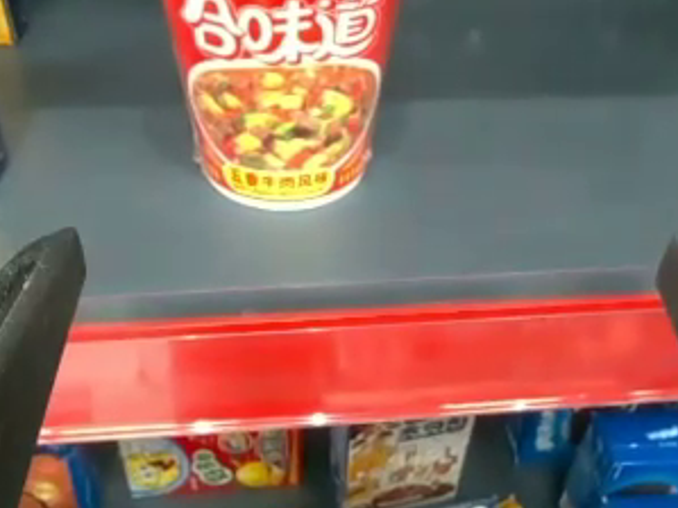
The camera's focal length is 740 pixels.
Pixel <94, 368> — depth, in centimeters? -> approx. 23.6 cm
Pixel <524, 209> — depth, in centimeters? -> approx. 27.8 cm
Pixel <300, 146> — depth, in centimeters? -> approx. 25.7 cm
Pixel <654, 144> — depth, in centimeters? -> approx. 31.7 cm
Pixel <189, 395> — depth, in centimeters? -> approx. 24.3 cm
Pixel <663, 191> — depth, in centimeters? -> approx. 29.0 cm
